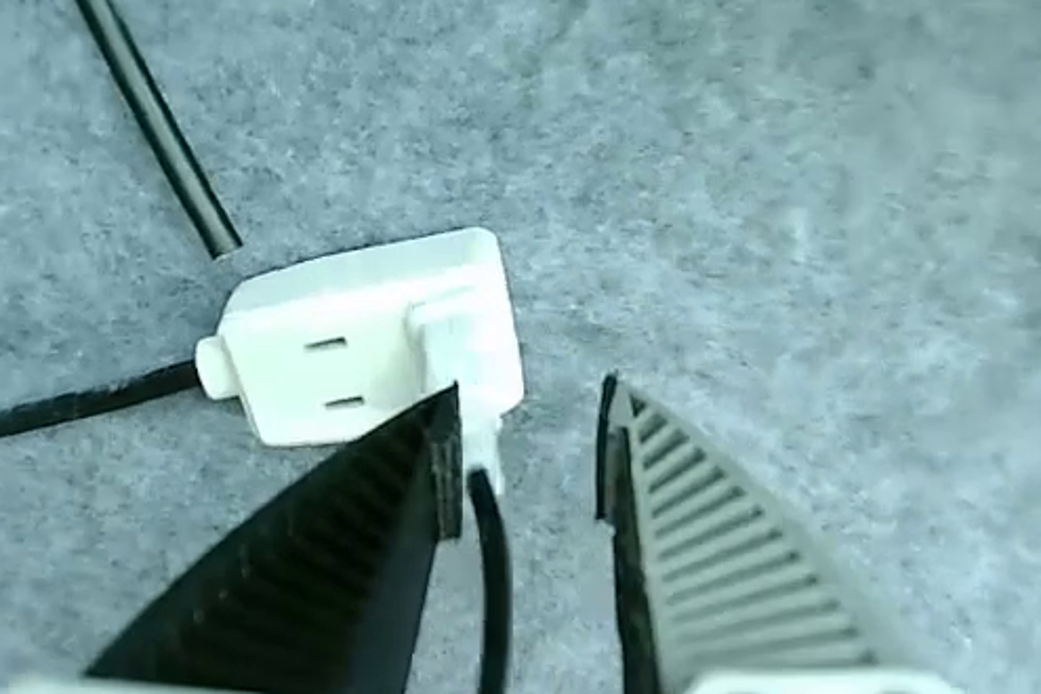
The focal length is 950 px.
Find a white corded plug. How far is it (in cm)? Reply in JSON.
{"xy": [457, 345], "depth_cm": 14.5}
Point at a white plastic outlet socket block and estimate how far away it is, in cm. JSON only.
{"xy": [335, 350], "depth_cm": 16.0}
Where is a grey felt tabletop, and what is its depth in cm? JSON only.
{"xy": [852, 95], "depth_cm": 16.4}
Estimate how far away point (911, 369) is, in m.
0.187
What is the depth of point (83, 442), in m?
0.184
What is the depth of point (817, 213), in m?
0.172
